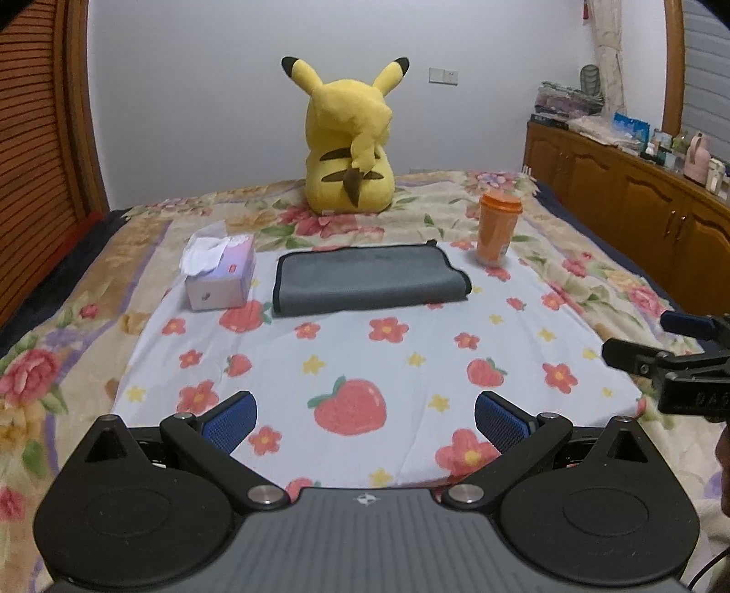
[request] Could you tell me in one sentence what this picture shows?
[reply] A robot's black gripper reaches over a table with a strawberry-and-flower cloth holding a folded dark grey cloth, a tissue box and an orange container, with a yellow Pikachu plush sitting behind them.
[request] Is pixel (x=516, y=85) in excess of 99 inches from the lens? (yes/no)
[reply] no
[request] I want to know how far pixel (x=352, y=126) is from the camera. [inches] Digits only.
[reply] 27.1
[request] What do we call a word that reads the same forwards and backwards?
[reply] It's called a palindrome, and "level" is one example.
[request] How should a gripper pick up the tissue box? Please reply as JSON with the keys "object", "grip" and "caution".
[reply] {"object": "tissue box", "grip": "hold it gently by two opposite sides", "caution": "avoid crushing the box or snagging the tissue sticking out of the top"}
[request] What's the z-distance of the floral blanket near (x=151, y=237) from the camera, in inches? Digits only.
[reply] 27.3
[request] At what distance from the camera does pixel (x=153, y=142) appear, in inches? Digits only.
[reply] 53.5
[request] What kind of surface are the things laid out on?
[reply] A white cloth with strawberries and flowers, over a floral cover
